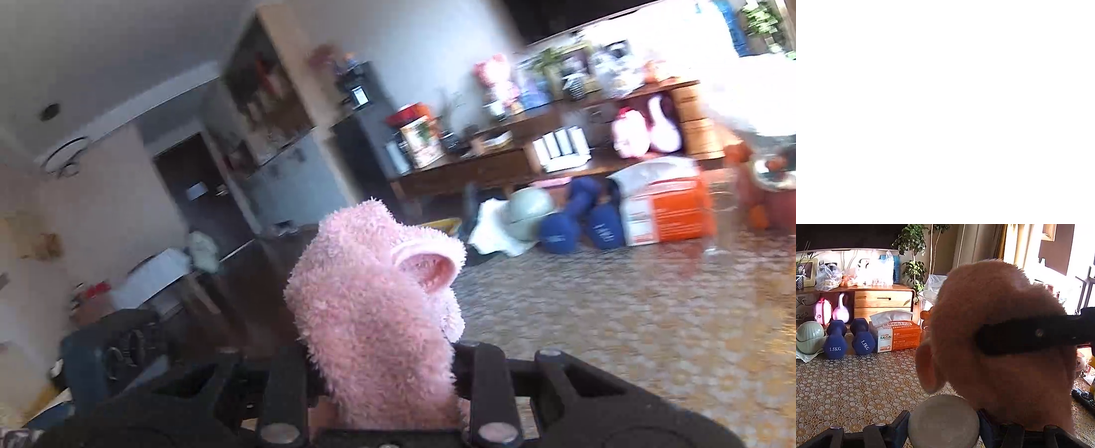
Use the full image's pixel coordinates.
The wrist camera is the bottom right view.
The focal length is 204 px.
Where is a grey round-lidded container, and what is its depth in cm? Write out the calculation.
Location: (943, 420)
Endpoints: (908, 432), (979, 432)
Apparent size = 979 - 908 = 71 px
Actual size ≈ 4.3 cm
Distance from the camera = focal length × actual size / apparent size = 204 × 4.3 / 71 = 12.4 cm
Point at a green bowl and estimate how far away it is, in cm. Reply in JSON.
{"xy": [810, 337], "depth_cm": 43.3}
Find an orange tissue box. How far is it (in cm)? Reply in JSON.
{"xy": [897, 337], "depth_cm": 54.0}
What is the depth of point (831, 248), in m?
1.370
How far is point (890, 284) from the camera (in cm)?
167.8
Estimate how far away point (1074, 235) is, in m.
1.700
